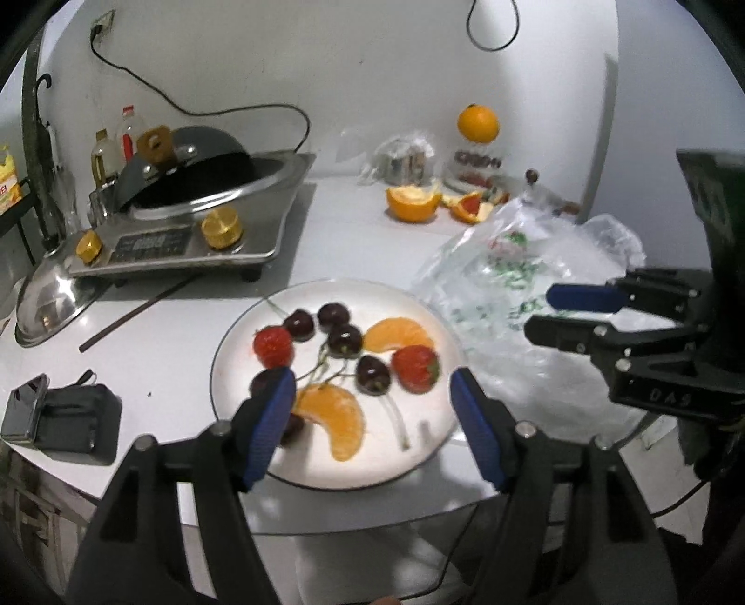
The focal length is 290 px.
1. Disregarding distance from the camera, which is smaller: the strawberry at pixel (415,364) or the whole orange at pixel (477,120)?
The strawberry.
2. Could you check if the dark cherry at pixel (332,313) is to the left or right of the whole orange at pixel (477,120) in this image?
Left.
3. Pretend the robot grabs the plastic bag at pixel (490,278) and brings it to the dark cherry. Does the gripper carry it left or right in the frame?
Left.
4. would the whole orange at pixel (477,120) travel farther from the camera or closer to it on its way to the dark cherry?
Closer.
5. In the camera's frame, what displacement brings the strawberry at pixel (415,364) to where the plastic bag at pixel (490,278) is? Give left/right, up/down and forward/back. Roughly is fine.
12 centimeters right, then 7 centimeters up, then 14 centimeters forward.
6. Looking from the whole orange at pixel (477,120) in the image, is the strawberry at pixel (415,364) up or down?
Down.
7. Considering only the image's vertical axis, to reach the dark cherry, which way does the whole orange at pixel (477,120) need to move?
Down.
